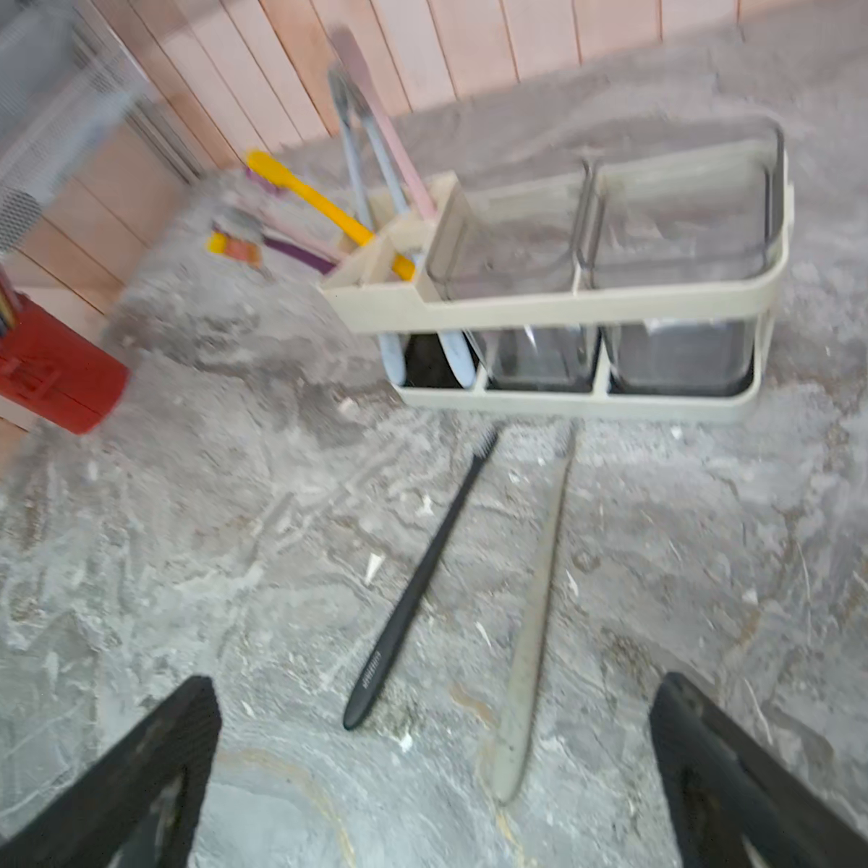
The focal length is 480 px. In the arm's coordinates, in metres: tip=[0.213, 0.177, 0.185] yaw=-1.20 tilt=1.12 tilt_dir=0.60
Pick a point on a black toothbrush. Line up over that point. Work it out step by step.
Black toothbrush: pixel (372, 676)
Going straight down, the gripper lands at: (598, 754)
Error right in the image ≈ -0.121 m
Error up in the image ≈ 0.036 m
Image right, in the arm's axes = (cos(yaw), sin(yaw)) = (cos(-1.20), sin(-1.20)) = (0.362, -0.932)
Image up, in the arm's axes = (-sin(yaw), cos(yaw)) = (0.932, 0.362)
Move = error right * image right + error up * image up = -0.121 * (0.362, -0.932) + 0.036 * (0.932, 0.362) = (-0.010, 0.126) m
Target = tip + move = (0.213, 0.177) + (-0.010, 0.126) = (0.203, 0.303) m
Distance to move = sqrt((-0.010)^2 + 0.126^2) = 0.126 m
Lined up already (within 0.02 m)? 0.126 >= 0.02, so no
